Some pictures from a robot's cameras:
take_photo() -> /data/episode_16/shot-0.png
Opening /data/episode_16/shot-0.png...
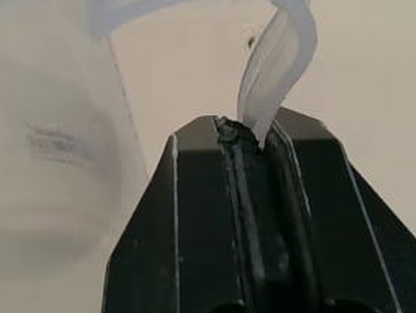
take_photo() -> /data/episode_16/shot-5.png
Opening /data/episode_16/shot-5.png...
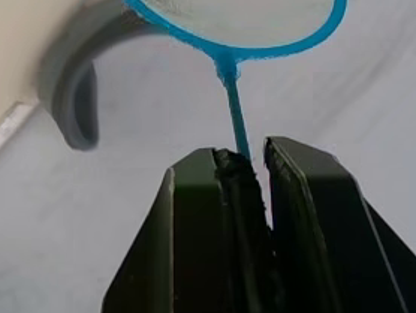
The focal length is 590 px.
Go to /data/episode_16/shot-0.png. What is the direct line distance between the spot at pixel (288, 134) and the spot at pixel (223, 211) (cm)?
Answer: ~1.5 centimeters
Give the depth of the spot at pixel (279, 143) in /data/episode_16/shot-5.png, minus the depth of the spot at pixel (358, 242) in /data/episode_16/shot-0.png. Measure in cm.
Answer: 2.0 centimeters
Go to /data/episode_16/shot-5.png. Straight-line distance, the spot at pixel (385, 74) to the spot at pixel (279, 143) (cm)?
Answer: ~57.1 centimeters
